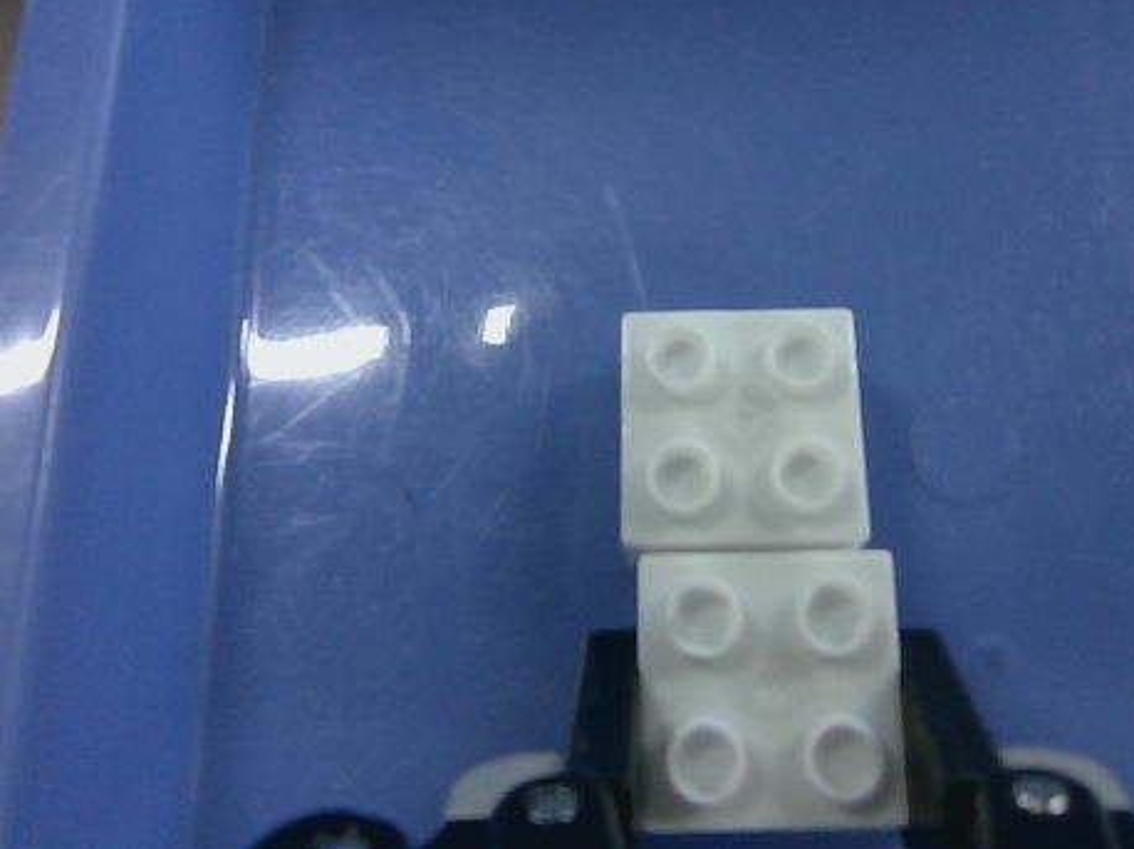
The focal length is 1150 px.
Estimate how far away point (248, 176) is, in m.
0.189
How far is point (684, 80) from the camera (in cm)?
19.6
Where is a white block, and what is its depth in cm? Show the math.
Pixel: (768, 649)
Endpoints: (766, 553), (772, 827)
Apparent size = √((772 − 766)² + (827 − 553)²) = 274 px
True size ≈ 3.1 cm
Depth = focal length × true size / apparent size = 1150 × 3.1 / 274 = 13.0 cm
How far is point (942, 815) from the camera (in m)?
0.124
